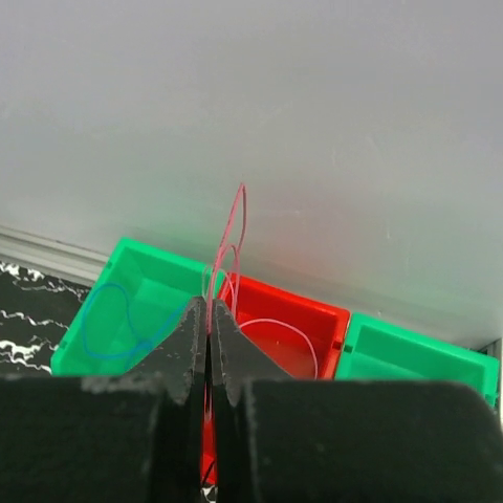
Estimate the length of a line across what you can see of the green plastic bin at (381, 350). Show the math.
Real size ≈ 12.2 cm
Opposite edges: (343, 345), (497, 371)
Size in pixels = √((497 − 343)² + (371 − 345)²) = 156 px
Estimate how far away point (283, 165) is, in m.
0.30
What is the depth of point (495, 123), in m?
0.21
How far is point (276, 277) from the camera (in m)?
0.46
